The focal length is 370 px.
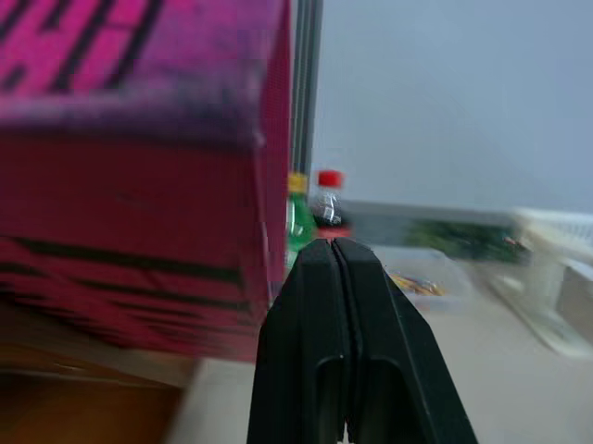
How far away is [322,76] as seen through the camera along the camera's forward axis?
0.70 metres

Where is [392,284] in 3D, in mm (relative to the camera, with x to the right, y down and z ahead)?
(19, 12, 75)

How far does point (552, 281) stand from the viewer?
0.42 meters

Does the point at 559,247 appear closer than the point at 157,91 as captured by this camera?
No

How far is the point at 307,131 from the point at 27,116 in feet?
2.19

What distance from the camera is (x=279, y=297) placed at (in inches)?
2.90

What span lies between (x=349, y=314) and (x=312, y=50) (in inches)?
27.67

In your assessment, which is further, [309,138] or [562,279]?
[309,138]

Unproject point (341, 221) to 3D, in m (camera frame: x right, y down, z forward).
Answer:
(0.054, -0.003, 0.447)

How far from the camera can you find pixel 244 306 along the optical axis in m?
0.11

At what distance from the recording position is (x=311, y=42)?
2.231ft

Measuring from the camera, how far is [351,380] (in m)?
0.06

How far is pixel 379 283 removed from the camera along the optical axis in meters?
0.07

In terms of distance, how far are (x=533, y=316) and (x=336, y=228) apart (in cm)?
27.2

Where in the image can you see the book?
(138, 184)

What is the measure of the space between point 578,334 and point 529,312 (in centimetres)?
5.8

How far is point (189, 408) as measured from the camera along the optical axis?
0.924 feet
